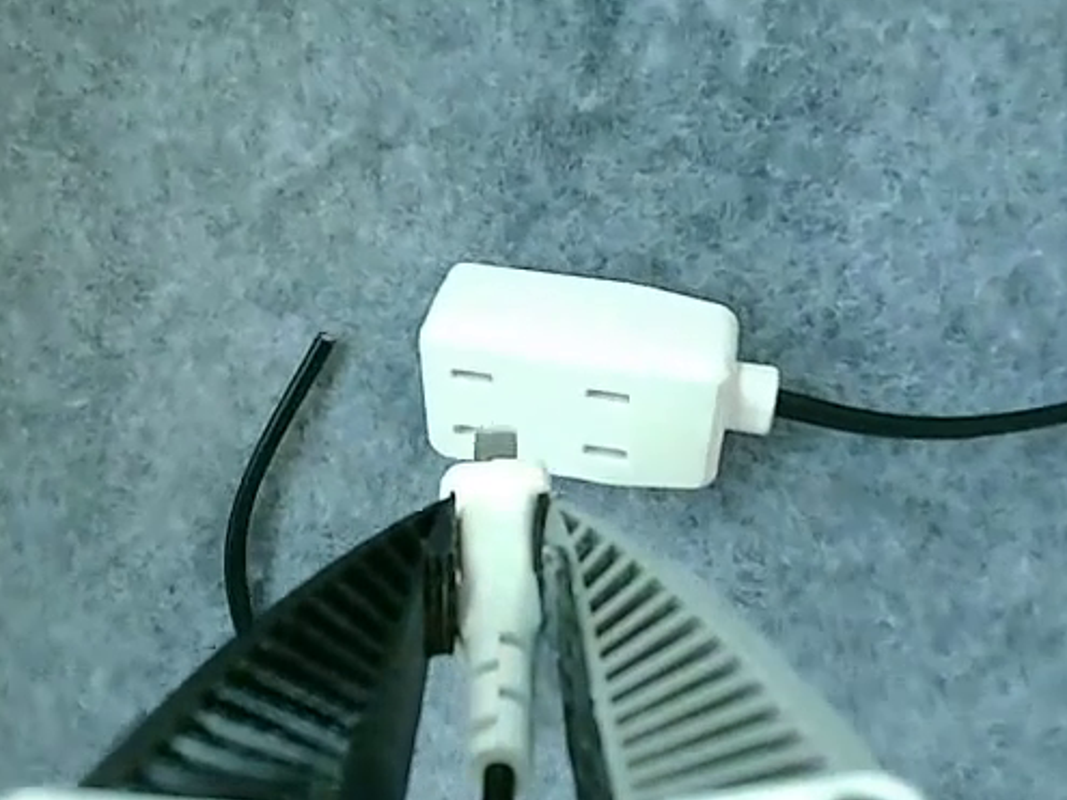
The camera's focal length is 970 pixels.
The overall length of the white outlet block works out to 0.054 meters.
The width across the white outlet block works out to 0.031 meters.
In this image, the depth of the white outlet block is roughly 0.142 meters.
